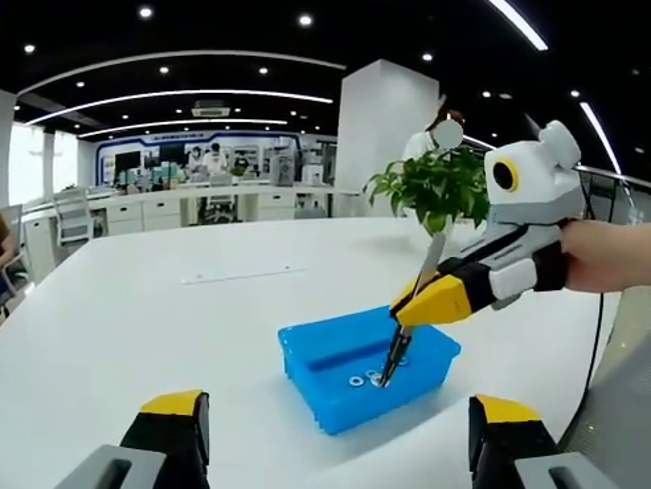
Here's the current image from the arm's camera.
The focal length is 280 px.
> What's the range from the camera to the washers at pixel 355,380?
11.0 inches
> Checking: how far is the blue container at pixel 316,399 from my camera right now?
8.0 inches
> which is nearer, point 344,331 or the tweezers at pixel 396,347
the tweezers at pixel 396,347
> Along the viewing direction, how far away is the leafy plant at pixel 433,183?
27.2 inches
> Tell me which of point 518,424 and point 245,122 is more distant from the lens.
point 245,122
